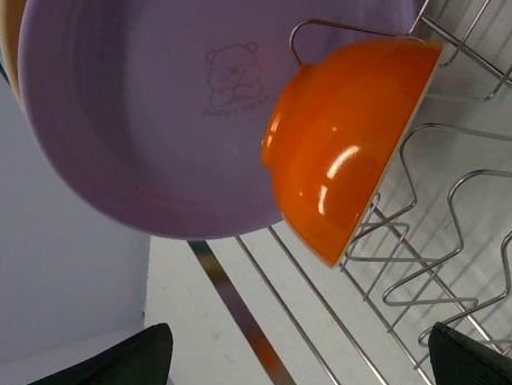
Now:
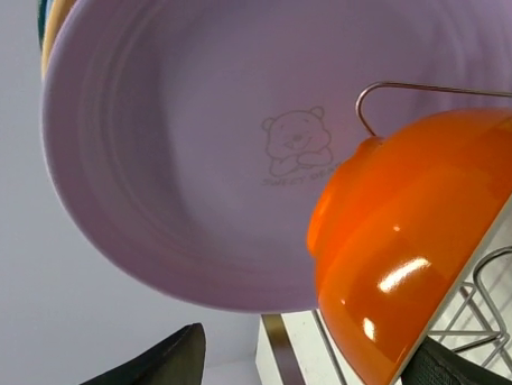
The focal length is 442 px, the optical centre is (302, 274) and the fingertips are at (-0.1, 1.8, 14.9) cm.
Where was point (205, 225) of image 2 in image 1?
[150, 153]
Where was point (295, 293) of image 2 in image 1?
[226, 221]
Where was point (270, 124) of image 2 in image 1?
[213, 56]
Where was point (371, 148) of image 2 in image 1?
[309, 70]
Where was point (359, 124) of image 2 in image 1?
[290, 56]
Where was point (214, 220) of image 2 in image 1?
[158, 149]
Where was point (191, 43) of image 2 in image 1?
out of view
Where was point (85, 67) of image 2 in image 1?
out of view
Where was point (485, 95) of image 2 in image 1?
[382, 33]
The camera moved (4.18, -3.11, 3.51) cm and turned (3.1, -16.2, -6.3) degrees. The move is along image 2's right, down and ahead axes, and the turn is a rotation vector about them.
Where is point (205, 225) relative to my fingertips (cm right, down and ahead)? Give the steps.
In image 1: (150, 153)
Lens distortion: small
Corrected for the turn = (150, 153) rotated by (-3.1, 16.2, 6.3) degrees = (293, 175)
Parallax in x = 293 - 205 = 88 px
Pixels from centre = 293 - 302 = -9 px
Depth = (focal length * move right - pixels from centre * move ahead) / parallax = (442 * 4.18 - (-9) * 3.51) / 88 = (1847.56 - (-31.59)) / 88 = 1879.15 / 88 = 21.4 cm
Right of the camera = (x - centre x) * depth / focal length = (205 - 302) * 21.4 / 442 = -4.7 cm
Down from the camera = (y - centre y) * depth / focal length = (225 - 274) * 21.4 / 442 = -2.4 cm
Offset = (right, down, depth) - fingertips = (-4.7, -2.4, 21.4) - (-0.1, 1.8, 14.9) = (-4.6, -4.2, 6.5) cm
Between the fingers? no
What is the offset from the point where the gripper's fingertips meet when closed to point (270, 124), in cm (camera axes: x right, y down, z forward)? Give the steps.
In image 1: (213, 56)
Lens distortion: small
Corrected for the turn = (213, 56) rotated by (-3.1, 16.2, 6.3) degrees = (362, 85)
Parallax in x = 362 - 270 = 92 px
Pixels from centre = 362 - 302 = 60 px
Depth = (focal length * move right - pixels from centre * move ahead) / parallax = (442 * 4.18 - 60 * 3.51) / 92 = (1847.56 - 210.6) / 92 = 1636.96 / 92 = 17.8 cm
Right of the camera = (x - centre x) * depth / focal length = (270 - 302) * 17.8 / 442 = -1.3 cm
Down from the camera = (y - centre y) * depth / focal length = (124 - 274) * 17.8 / 442 = -6.0 cm
Offset = (right, down, depth) - fingertips = (-1.3, -6.0, 17.8) - (-0.1, 1.8, 14.9) = (-1.2, -7.8, 2.9) cm
Between the fingers? no
